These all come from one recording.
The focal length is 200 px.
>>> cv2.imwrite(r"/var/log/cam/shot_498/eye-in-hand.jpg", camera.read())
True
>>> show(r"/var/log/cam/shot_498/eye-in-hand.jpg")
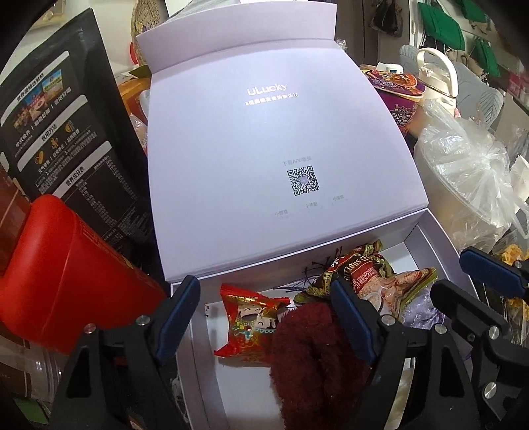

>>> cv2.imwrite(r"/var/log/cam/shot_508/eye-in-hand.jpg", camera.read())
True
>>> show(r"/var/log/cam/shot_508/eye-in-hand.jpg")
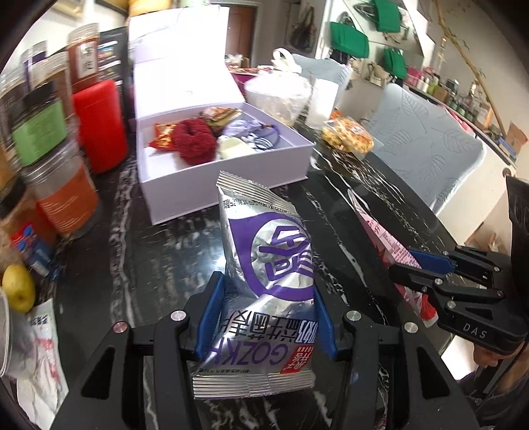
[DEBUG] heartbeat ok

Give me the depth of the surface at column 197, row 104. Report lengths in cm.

32.8 cm

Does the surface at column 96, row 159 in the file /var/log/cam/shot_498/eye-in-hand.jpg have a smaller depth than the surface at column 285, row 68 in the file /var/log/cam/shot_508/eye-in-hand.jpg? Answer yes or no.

Yes

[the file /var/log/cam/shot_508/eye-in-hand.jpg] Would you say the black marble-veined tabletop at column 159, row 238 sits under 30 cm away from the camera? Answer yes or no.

Yes

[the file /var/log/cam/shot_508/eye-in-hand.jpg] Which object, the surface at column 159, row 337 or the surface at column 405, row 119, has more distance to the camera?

The surface at column 405, row 119

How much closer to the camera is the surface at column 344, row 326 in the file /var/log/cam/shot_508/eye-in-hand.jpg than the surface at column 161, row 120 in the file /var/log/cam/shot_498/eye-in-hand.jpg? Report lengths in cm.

7.1 cm

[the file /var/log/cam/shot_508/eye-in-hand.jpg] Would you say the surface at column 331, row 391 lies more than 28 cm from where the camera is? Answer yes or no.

No

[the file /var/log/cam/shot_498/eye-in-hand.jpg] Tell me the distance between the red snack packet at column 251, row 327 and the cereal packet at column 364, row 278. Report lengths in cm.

8.1 cm

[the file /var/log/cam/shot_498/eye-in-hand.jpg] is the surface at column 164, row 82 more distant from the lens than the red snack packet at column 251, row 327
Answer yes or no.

Yes

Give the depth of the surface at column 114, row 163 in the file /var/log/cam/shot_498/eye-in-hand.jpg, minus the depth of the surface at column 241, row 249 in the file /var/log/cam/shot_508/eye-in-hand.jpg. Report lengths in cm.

3.2 cm

